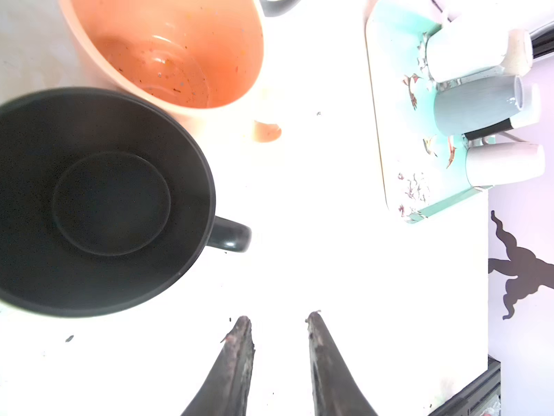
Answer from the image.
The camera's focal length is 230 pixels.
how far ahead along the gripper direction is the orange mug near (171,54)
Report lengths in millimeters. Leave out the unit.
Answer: 153
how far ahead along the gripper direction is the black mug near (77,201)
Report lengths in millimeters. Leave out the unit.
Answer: 73
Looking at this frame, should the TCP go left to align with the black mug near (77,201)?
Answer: yes
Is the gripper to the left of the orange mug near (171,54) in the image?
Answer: no
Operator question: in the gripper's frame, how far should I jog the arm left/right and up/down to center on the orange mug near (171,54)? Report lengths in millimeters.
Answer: left by 82 and up by 101
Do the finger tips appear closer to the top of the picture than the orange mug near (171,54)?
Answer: no
